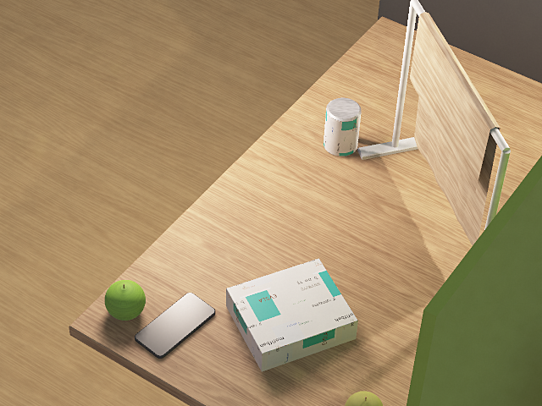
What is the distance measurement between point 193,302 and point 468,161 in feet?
1.920

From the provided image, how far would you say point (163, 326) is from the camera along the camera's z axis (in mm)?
2377

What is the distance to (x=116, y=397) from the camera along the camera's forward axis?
3.035m

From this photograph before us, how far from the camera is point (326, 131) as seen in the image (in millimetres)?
2694

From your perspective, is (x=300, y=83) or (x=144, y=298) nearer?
(x=144, y=298)

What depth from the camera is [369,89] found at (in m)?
2.877

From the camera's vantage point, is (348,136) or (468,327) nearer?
(468,327)

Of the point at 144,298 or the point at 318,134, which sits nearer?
the point at 144,298

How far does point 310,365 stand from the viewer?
7.658 feet

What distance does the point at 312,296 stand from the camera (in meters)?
2.376

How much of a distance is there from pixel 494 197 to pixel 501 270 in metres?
0.318

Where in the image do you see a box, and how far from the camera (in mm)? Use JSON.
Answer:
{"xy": [290, 314], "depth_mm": 2346}

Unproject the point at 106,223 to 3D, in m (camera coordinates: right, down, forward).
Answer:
(-0.446, 0.056, 3.428)

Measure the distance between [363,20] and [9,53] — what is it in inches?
44.28

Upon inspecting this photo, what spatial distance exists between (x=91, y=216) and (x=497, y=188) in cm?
150.9

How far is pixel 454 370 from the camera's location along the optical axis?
1969mm

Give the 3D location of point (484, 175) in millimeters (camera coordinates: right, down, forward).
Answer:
(391, -50, 2313)

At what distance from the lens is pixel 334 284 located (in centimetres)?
239.8
